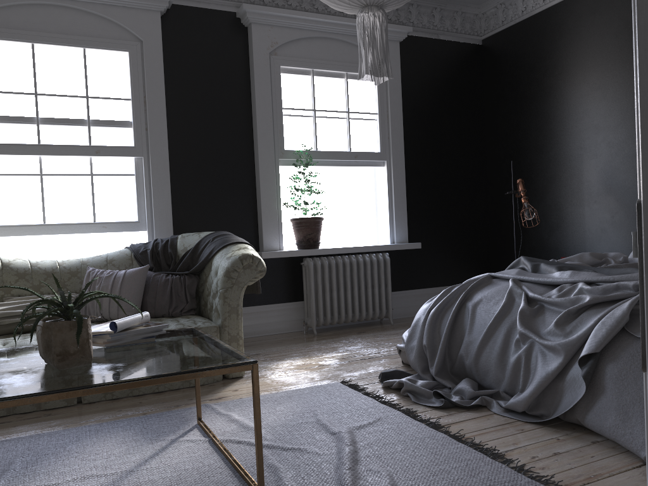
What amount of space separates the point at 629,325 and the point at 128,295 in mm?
3493

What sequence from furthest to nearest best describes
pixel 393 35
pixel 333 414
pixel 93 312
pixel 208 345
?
pixel 393 35 > pixel 93 312 > pixel 333 414 > pixel 208 345

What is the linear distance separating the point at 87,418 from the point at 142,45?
3.66 meters

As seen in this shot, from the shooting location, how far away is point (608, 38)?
575cm

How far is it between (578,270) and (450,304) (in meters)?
0.87

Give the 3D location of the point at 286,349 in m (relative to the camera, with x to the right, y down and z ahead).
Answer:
(-0.35, 0.90, 5.27)

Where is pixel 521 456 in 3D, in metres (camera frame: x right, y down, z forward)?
(0.90, 0.92, 2.56)

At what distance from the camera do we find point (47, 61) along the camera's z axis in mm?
5104

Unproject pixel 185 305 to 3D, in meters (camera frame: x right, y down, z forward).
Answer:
(-1.13, 0.42, 4.59)

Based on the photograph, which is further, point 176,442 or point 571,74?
point 571,74

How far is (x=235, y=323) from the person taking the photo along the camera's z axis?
167 inches

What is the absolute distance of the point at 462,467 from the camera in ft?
8.06

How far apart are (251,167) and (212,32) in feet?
4.72

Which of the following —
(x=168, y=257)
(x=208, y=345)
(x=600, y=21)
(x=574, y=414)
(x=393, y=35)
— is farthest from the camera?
(x=393, y=35)

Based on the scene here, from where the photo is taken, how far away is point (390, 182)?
6.69 meters

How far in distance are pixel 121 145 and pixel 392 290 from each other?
346cm

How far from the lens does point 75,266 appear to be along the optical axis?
4.73m

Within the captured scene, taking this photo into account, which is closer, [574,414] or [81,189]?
[574,414]

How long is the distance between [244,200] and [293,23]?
78.1 inches

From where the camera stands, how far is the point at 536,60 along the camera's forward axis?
21.7 ft

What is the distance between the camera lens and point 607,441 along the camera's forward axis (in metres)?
2.68

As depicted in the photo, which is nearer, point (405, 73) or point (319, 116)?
point (319, 116)

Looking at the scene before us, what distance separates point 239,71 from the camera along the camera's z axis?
5972 mm
